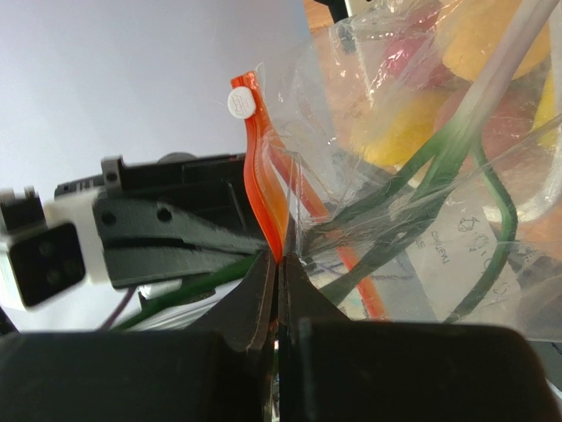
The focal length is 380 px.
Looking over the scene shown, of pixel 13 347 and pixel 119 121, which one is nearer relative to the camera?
pixel 13 347

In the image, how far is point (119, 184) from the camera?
213 mm

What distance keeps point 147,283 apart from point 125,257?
0.019 meters

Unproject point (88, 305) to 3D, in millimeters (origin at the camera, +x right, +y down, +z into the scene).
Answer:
(-503, 247, 975)

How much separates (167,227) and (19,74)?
808 mm

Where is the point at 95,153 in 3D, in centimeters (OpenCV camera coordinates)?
(-42.9, -13.2, 86.4)

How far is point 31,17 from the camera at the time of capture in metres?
0.742

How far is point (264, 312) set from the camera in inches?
3.35

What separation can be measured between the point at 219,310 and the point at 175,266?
0.439 ft

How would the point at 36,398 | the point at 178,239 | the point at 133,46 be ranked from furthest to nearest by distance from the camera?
the point at 133,46 > the point at 178,239 > the point at 36,398

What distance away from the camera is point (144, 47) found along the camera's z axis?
798mm

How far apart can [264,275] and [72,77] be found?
0.872 m

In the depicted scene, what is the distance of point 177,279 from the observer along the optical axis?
215 millimetres

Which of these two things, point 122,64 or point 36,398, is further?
point 122,64

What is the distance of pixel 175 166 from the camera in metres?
0.226

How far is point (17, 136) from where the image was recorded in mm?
821

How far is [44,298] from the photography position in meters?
0.209

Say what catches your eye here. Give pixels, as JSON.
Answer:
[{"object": "orange-red zipper", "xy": [264, 180]}]
